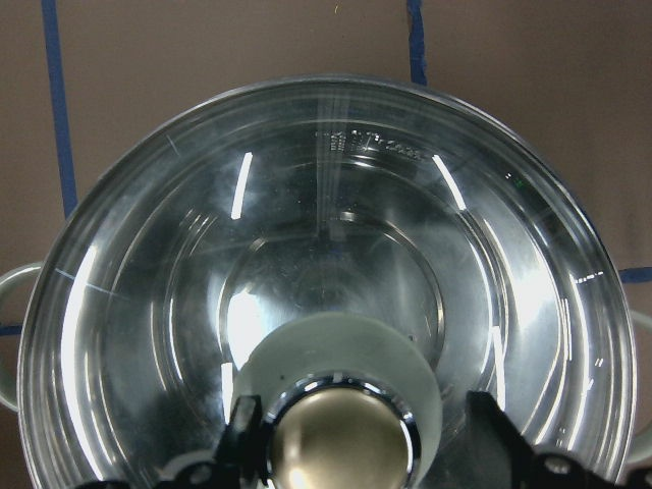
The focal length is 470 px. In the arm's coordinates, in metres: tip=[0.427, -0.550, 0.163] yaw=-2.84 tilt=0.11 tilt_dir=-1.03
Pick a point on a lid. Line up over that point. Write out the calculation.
Lid: pixel (338, 196)
Going straight down, the gripper lands at: (362, 415)
Offset right in the picture ≈ -0.007 m
Offset up in the picture ≈ 0.085 m
Picture right, in the arm's axes = (cos(yaw), sin(yaw)) = (cos(-2.84), sin(-2.84)) = (-0.955, -0.297)
Picture up, in the arm's axes = (-sin(yaw), cos(yaw)) = (0.297, -0.955)
Move = offset right * picture right + offset up * picture up = -0.007 * (-0.955, -0.297) + 0.085 * (0.297, -0.955) = (0.032, -0.079) m
Goal = tip + move = (0.427, -0.550) + (0.032, -0.079) = (0.459, -0.629) m
Distance to move = sqrt(0.032^2 + (-0.079)^2) = 0.085 m
Lined up to begin with (within 0.02 m)? 0.085 >= 0.02, so no
